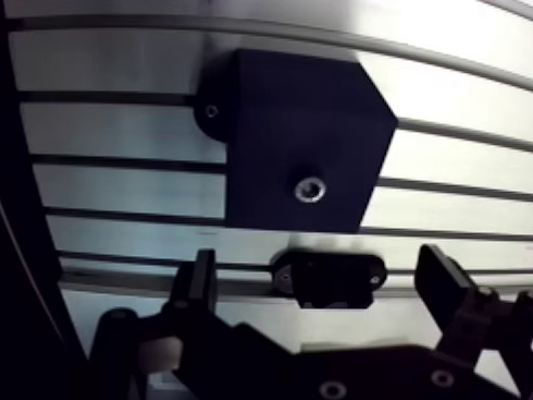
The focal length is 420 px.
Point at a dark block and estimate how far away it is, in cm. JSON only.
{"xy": [304, 120], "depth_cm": 18.1}
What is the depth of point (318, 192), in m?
0.198
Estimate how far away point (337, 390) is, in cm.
8.0
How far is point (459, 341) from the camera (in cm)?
9.4
